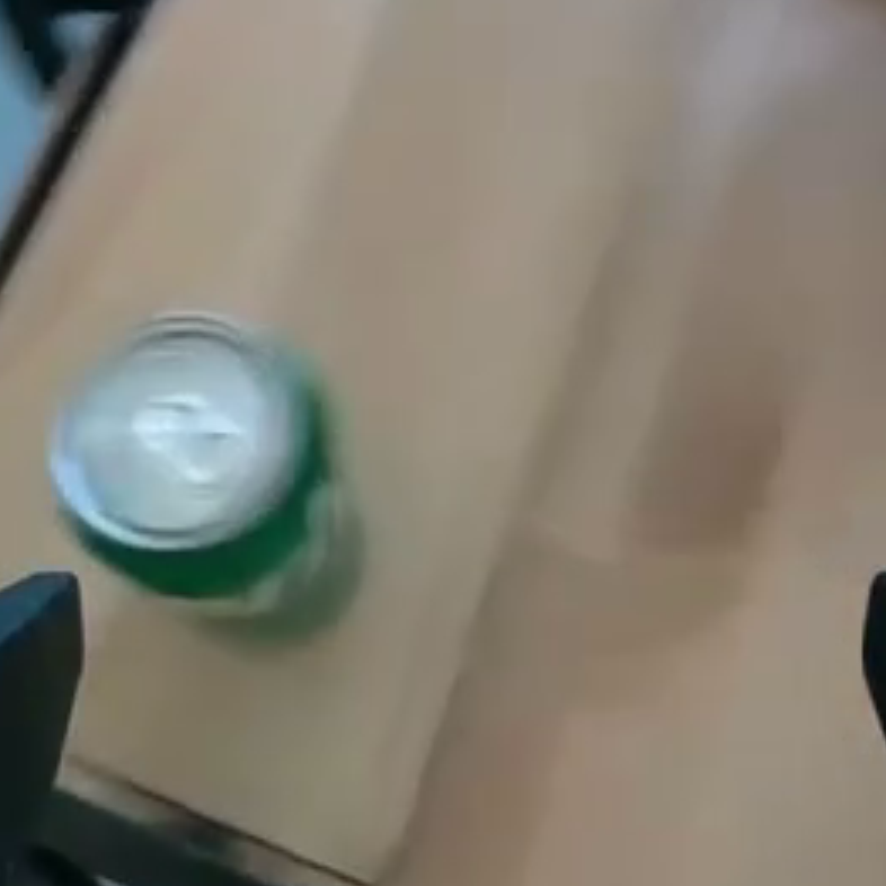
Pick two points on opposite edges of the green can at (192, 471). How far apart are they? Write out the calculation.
Physical size ≈ 6.4 cm
Opposite edges: (52, 471), (333, 471)
Size in pixels = 333 - 52 = 281 px
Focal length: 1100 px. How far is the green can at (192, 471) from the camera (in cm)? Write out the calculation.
Distance from the camera = focal length × physical size / size in pixels = 1100 × 6.4 / 281 = 25.1 cm
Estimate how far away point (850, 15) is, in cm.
45.4
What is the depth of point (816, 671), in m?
0.369
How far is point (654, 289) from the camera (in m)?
0.420
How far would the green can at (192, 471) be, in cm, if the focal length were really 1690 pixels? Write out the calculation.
Distance from the camera = focal length × physical size / size in pixels = 1690 × 6.4 / 281 = 38.5 cm
